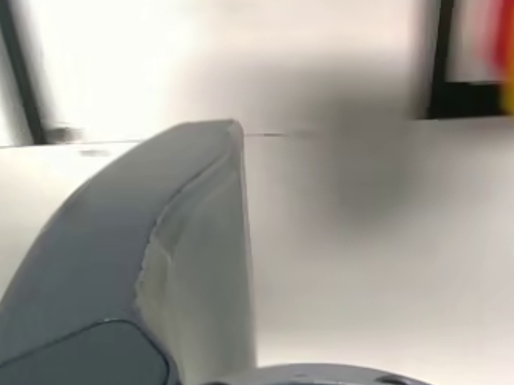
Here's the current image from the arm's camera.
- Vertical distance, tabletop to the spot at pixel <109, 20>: 0 mm.
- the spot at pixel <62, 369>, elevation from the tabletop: 210 mm.
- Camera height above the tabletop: 258 mm.
